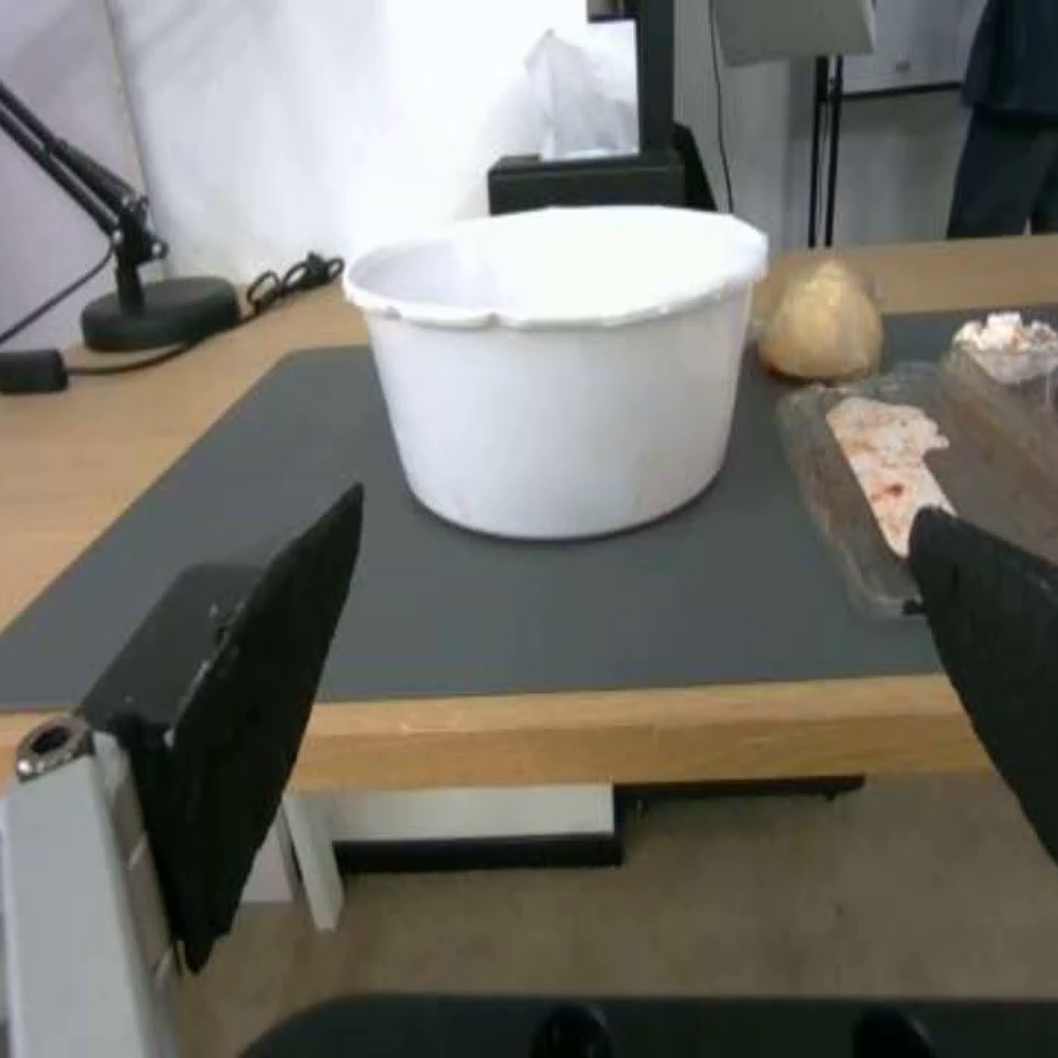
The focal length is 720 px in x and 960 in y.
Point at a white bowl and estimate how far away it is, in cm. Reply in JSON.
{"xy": [557, 347], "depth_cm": 29.8}
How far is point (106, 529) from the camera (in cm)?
38.7
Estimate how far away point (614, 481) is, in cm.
33.5
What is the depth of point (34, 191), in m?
0.821
